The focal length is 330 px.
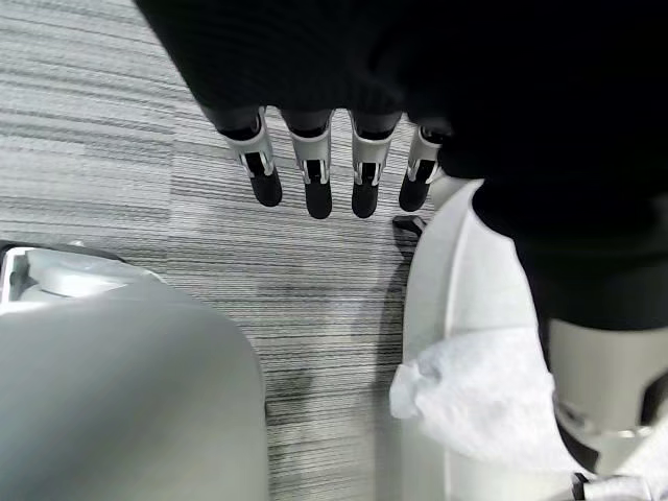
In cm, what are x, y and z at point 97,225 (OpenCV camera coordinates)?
(-35.0, -6.2, 47.2)

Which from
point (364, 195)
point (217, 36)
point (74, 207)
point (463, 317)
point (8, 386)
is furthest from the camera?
point (74, 207)

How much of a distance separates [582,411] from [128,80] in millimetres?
638

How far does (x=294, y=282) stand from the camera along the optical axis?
559 millimetres

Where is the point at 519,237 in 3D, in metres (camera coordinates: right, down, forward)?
(0.036, -0.006, 0.067)

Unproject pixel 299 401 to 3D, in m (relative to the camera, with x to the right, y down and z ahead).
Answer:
(-0.072, 0.225, 0.558)

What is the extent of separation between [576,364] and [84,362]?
0.578 ft

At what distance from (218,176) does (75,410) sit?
1.499 feet

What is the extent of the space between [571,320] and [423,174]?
0.106 metres

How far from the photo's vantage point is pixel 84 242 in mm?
467

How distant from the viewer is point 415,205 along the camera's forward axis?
0.186 meters

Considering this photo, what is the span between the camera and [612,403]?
0.083 metres

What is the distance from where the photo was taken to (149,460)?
0.134m

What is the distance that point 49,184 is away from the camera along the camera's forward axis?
0.452 m

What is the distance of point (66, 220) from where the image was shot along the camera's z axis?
45.9 cm

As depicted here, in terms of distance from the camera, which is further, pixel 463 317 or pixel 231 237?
pixel 231 237

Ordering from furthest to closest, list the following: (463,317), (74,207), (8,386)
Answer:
1. (74,207)
2. (463,317)
3. (8,386)

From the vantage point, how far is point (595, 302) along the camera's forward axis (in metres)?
0.065

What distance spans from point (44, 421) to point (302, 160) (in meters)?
0.142

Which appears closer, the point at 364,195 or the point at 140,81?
the point at 364,195

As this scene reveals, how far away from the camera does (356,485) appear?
1.917 feet

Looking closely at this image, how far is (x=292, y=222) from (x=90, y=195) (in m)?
0.291

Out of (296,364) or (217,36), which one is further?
(296,364)
